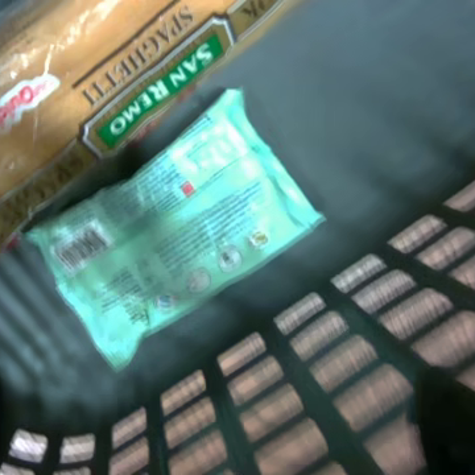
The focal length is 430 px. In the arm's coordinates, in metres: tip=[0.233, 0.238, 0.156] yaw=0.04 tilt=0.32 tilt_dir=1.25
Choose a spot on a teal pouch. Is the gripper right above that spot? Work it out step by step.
Teal pouch: pixel (177, 231)
Spot straight below the gripper: (174, 267)
Gap right in the image ≈ 0.002 m
Gap up in the image ≈ 0.019 m
Image right, in the arm's axes = (cos(yaw), sin(yaw)) = (cos(0.04), sin(0.04)) = (0.999, 0.040)
Image up, in the arm's axes = (-sin(yaw), cos(yaw)) = (-0.040, 0.999)
Move = gap right · image right + gap up · image up = 0.002 · (0.999, 0.040) + 0.019 · (-0.040, 0.999) = (0.001, 0.019) m
Target = tip + move = (0.233, 0.238) + (0.001, 0.019) = (0.234, 0.257) m
Distance to move = √(0.001² + 0.019²) = 0.019 m
Lined up (within 0.02 m)? 0.019 < 0.02, so yes
